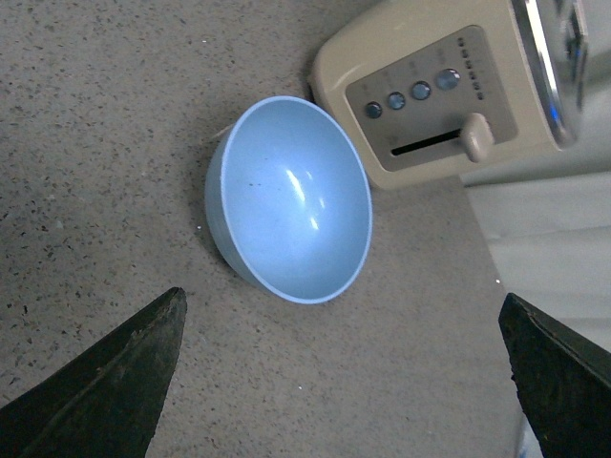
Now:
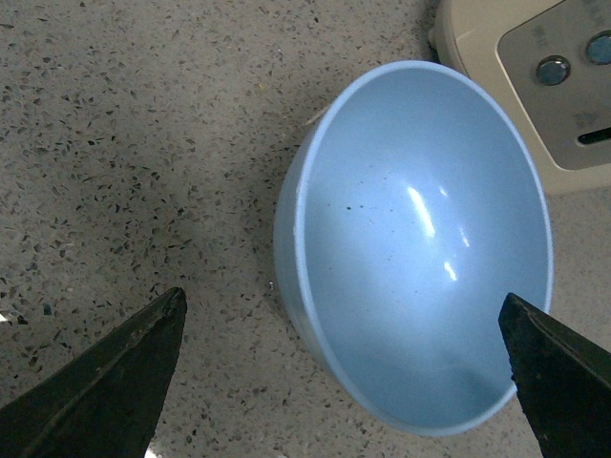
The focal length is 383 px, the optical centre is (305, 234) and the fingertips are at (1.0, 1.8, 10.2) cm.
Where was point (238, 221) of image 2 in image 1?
[179, 184]
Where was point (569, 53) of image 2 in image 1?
[380, 101]
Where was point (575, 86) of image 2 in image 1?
[385, 120]
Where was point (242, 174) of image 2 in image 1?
[182, 155]
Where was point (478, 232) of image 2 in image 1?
[330, 202]
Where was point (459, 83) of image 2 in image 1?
[315, 113]
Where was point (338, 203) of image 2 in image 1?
[244, 181]
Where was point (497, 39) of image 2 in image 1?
[344, 88]
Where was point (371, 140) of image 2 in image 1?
[265, 142]
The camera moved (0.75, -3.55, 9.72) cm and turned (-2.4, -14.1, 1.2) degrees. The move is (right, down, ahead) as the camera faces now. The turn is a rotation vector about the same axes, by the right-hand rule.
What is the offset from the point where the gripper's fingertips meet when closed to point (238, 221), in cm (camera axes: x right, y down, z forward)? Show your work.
Same point in image 1: (179, 184)
Lens distortion: small
Without the rotation = (179, 184) rotated by (2.4, 14.1, -1.2) degrees = (276, 172)
Shift in y = 172 - 221 = -49 px
Pixels from centre = 172 - 234 = -62 px
Depth = (focal length × move down - pixels from centre × move ahead) / shift = (383 × (-3.55) - (-62) × 9.72) / (-49) = (-1359.65 - (-602.64)) / (-49) = -757.01 / (-49) = 15.4 cm
Right of the camera = (x - centre x) × depth / focal length = (238 - 305) × 15.4 / 383 = -2.7 cm
Down from the camera = (y - centre y) × depth / focal length = (221 - 234) × 15.4 / 383 = -0.5 cm
Offset = (right, down, depth) - fingertips = (-2.7, -0.5, 15.4) - (1.0, 1.8, 10.2) = (-3.7, -2.3, 5.2) cm
Between the fingers? no
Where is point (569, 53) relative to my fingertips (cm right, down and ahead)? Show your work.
Same point in image 1: (380, 101)
Lens distortion: small
Without the rotation = (380, 101) rotated by (2.4, 14.1, -1.2) degrees = (484, 68)
Shift in x = 484 - 569 = -85 px
Pixels from centre = 484 - 305 = 179 px
Depth = (focal length × move right - pixels from centre × move ahead) / shift = (383 × 0.75 - 179 × 9.72) / (-85) = (287.25 - 1739.88) / (-85) = -1452.63 / (-85) = 17.1 cm
Right of the camera ≈ 12.0 cm
Down from the camera ≈ -8.2 cm
Offset = (right, down, depth) - fingertips = (12.0, -8.2, 17.1) - (1.0, 1.8, 10.2) = (11.0, -10.0, 6.9) cm
Between the fingers? no
